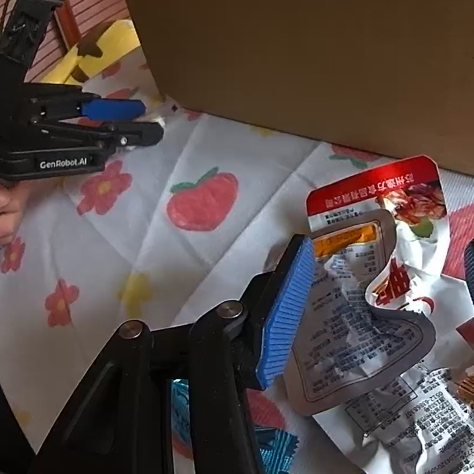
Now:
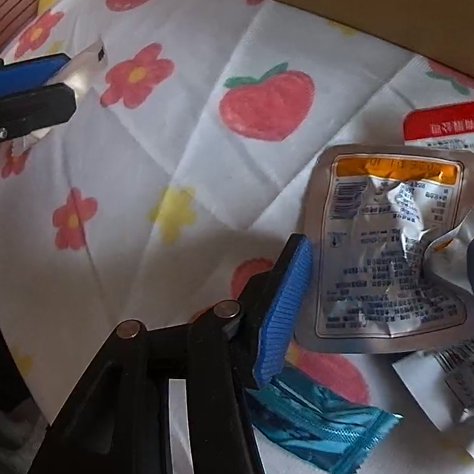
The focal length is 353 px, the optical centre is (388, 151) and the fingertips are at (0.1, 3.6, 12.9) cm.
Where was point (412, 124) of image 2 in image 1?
[312, 202]
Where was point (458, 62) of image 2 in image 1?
[357, 142]
